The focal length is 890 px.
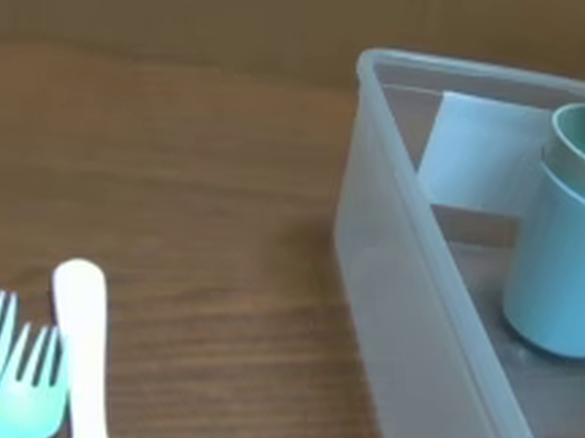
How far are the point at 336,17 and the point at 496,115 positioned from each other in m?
0.202

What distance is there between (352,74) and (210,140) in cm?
15.0

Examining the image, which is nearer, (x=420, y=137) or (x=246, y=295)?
(x=246, y=295)

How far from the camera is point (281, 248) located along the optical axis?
449mm

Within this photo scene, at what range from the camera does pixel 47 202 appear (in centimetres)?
43.5

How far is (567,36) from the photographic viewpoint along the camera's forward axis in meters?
0.640

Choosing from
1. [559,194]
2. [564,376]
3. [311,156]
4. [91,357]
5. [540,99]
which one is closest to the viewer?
[91,357]

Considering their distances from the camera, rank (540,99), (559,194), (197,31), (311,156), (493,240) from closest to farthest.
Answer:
1. (559,194)
2. (540,99)
3. (493,240)
4. (311,156)
5. (197,31)

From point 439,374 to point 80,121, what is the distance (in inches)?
12.01

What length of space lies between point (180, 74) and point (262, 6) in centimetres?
7.1

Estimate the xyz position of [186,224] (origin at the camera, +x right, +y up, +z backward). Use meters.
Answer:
(-0.053, -0.003, -0.449)

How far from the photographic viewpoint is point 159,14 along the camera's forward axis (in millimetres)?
592

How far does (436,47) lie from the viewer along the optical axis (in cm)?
63.1

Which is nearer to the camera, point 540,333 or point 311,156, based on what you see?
point 540,333

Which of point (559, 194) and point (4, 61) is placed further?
point (4, 61)

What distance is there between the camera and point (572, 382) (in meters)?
0.405

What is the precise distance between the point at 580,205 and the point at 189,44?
0.324 meters

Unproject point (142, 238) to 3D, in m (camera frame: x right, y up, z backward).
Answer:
(-0.072, -0.010, -0.429)

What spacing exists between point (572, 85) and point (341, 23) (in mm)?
211

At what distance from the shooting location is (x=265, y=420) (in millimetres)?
344

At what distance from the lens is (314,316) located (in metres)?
0.406

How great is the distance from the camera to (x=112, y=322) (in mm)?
373

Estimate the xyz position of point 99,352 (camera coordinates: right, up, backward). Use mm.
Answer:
(-75, -52, -344)
